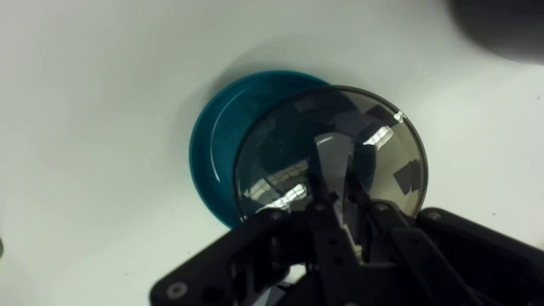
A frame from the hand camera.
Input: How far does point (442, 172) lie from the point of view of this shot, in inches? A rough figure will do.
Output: 8
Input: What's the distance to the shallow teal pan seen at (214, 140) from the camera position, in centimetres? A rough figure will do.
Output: 22
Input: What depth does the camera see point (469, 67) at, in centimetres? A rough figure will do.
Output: 19
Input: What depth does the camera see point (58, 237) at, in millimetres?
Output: 256
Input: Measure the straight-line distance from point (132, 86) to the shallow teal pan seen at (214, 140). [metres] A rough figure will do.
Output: 0.06
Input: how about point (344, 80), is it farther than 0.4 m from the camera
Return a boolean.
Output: False
